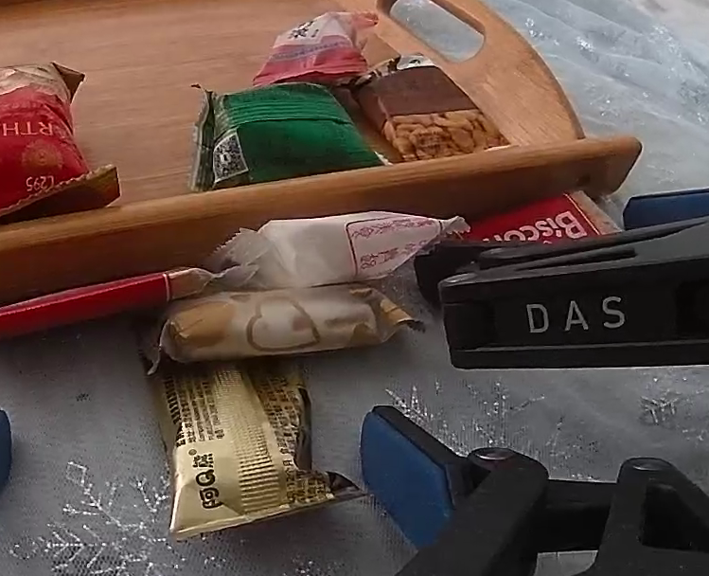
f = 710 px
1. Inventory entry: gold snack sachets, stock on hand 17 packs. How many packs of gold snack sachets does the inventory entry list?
The entry lists 17 packs of gold snack sachets.
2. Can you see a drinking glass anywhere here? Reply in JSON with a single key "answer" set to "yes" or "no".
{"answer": "no"}
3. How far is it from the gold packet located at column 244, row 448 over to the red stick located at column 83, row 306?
2.2 inches
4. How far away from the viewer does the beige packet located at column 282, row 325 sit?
6.7 inches
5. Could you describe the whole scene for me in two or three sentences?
Several small wrapped snacks in red, green, pink and brown packaging sit on a wooden tray or lie beside it. The surface is covered with a pale, sheer cloth decorated with glittery snowflakes. Black gripper parts with blue pads reach in from the right.
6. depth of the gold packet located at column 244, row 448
5.6 inches
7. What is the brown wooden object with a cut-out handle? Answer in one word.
Tray
